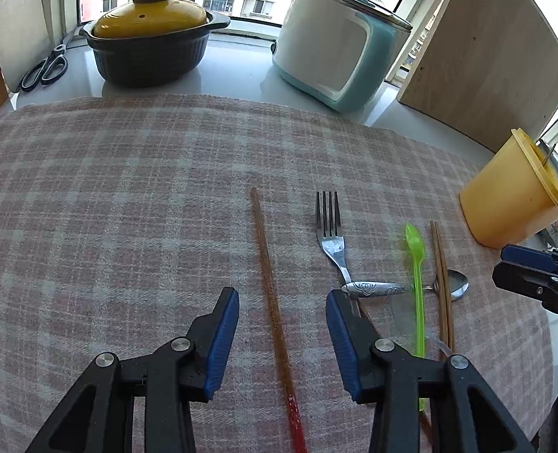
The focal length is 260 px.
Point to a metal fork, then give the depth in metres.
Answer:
(331,233), 0.215 metres

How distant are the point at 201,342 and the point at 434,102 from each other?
55.0 centimetres

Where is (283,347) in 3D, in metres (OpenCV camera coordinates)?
(0.003, 0.081, 0.161)

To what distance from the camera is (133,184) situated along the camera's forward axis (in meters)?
0.19

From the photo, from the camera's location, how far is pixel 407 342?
0.608 feet

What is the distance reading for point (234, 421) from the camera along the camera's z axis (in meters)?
0.13

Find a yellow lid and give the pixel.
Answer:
[151,22]

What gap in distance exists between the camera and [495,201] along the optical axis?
0.787 feet

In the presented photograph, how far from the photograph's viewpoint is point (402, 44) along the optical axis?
10.04 inches

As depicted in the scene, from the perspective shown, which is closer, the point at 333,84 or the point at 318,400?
the point at 318,400

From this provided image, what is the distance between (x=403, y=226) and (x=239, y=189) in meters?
0.17

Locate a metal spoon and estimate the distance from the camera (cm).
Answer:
(454, 283), 22.0 cm

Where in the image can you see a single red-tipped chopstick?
[274, 322]

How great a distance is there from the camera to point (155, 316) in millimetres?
148

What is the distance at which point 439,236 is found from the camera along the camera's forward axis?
24.6 cm

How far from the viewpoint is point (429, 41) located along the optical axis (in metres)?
0.31

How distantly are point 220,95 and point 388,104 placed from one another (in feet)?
0.96

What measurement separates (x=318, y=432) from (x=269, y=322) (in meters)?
0.09

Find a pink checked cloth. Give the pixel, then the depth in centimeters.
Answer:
(110, 199), 17.6 centimeters

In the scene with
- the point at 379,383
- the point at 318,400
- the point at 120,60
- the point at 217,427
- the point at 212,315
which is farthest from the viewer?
the point at 120,60

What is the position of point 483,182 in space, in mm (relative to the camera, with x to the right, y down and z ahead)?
(269, -60, 260)

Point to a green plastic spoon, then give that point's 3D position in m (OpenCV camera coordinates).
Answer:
(416, 267), at (0.124, 0.037, 0.209)

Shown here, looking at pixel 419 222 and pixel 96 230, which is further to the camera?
pixel 419 222
